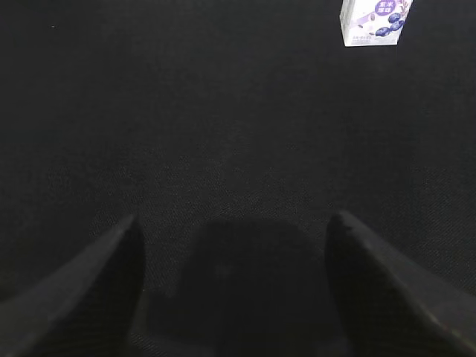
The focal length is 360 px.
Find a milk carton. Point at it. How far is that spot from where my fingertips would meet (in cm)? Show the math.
Where the fingertips would meet: pixel (236, 241), depth ≈ 12.1 cm
Milk carton: pixel (370, 22), depth ≈ 32.9 cm
Ahead = object depth − fingertip depth = 32.9 − 12.1 = 20.8 cm
Right of the fingertips ≈ 11.8 cm
Down from the fingertips ≈ -15.3 cm
Total distance = √(ahead² + right² + down²) = √(20.8² + 11.8² + (-15.3)²) = 28.4 cm
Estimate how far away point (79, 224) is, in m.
0.285
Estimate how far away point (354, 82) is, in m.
0.336
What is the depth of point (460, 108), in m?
0.312
